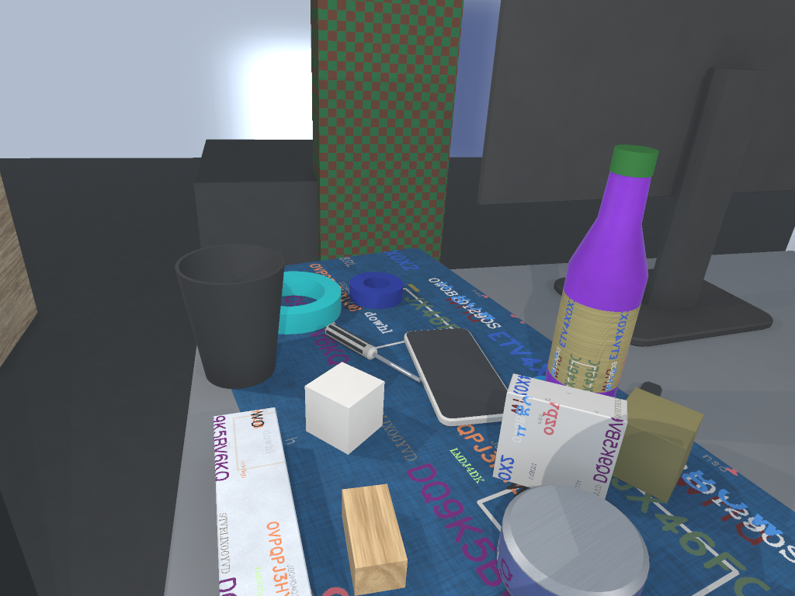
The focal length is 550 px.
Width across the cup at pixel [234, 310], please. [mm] 74mm
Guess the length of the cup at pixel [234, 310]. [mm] 133mm
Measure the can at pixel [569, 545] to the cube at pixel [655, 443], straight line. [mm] 117mm
